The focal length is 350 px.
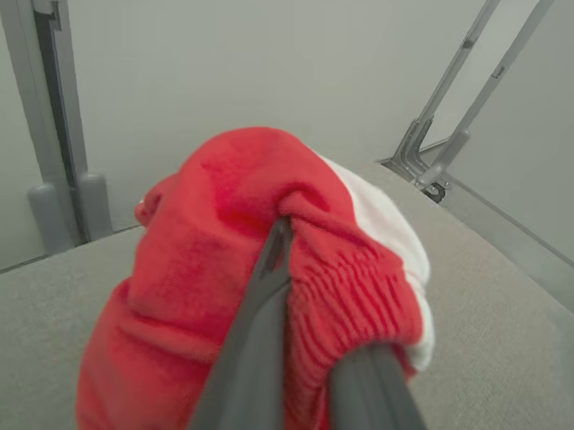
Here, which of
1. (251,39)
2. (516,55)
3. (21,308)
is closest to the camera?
(21,308)

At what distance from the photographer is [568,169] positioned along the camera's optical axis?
0.783 meters

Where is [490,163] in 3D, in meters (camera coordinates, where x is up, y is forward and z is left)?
(0.143, 0.899, -0.560)

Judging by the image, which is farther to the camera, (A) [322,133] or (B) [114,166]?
(A) [322,133]

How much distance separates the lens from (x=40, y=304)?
30.4cm

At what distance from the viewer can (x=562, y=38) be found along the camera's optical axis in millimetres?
715

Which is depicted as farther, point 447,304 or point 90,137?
point 90,137

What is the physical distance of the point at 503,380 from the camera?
1.096 ft

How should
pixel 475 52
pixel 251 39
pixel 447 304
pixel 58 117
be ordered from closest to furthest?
1. pixel 447 304
2. pixel 58 117
3. pixel 251 39
4. pixel 475 52

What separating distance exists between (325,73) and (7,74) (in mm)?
518

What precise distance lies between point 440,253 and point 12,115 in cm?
57.4

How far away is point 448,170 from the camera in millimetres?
1024

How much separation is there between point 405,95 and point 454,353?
2.508 feet

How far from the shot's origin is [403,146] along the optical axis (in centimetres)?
109.3

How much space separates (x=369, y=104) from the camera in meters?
0.856

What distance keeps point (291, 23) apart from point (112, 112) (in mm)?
321

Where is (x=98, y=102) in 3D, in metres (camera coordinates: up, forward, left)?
(0.160, 0.492, 0.265)

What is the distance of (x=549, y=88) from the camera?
0.760 m

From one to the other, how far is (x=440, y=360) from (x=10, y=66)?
0.573 metres

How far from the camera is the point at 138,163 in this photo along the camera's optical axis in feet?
1.963

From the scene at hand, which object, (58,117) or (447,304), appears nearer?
(447,304)

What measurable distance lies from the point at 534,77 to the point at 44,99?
99.5 centimetres

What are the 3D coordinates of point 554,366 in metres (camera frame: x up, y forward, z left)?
(-0.172, 0.363, -0.302)
